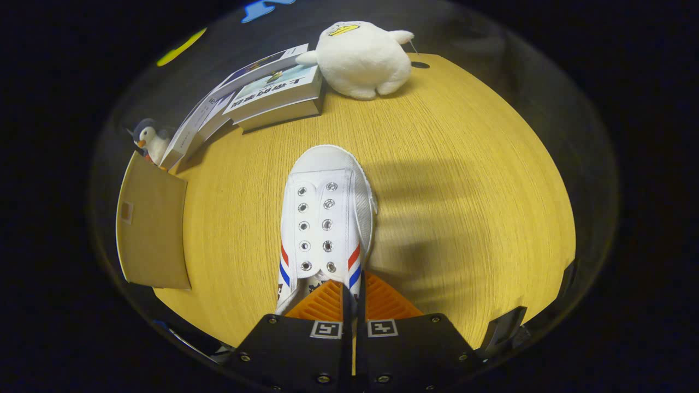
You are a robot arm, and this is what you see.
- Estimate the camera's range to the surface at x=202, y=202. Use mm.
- about 234 mm
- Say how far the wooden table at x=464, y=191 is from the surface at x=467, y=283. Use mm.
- about 123 mm
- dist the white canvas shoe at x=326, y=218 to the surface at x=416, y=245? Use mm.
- about 99 mm
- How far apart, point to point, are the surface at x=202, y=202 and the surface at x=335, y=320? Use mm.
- about 314 mm
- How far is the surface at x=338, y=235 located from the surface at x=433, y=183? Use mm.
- about 131 mm
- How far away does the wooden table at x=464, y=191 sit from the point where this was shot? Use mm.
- about 185 mm
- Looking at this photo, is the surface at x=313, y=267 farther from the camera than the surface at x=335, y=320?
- yep
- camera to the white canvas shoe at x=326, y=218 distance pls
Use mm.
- about 138 mm
